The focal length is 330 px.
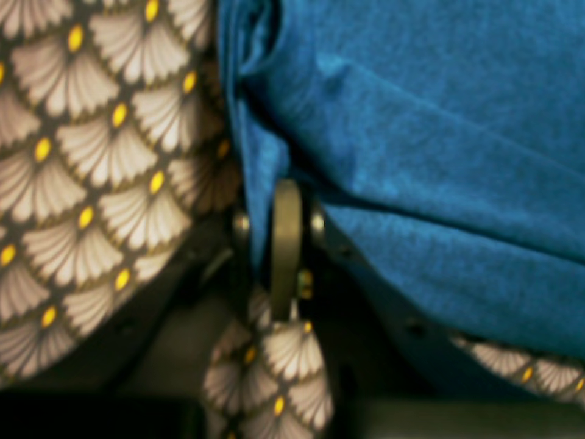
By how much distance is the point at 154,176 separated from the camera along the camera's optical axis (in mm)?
121

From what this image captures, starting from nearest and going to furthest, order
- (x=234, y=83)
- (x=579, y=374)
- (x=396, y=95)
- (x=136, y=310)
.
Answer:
(x=136, y=310) → (x=234, y=83) → (x=396, y=95) → (x=579, y=374)

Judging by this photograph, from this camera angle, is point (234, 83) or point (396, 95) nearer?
point (234, 83)

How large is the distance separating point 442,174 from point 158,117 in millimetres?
110

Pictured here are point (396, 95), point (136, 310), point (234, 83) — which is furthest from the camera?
point (396, 95)

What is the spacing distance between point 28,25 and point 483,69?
0.543ft

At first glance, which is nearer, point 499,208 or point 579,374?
point 499,208

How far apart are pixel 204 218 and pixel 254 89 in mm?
51

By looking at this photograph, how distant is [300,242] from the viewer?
99mm

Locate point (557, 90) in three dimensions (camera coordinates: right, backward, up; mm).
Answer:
(107, -142, 52)

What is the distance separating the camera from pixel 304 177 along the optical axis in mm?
119

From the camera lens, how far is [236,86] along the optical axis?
0.106 m

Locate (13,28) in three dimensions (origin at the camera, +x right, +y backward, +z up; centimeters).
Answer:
(-9.3, -10.3, 6.4)

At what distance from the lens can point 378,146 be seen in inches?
4.95

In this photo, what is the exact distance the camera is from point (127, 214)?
0.120 meters

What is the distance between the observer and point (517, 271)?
0.457 feet

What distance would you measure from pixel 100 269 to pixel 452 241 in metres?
0.135

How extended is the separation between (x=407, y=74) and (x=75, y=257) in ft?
0.466

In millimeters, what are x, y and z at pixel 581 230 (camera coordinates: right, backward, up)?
(120, -146, -5)

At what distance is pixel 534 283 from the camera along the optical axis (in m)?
0.141

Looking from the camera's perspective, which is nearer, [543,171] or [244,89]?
[244,89]

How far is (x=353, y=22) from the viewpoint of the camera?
123mm

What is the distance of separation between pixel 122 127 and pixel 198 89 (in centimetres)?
3.1
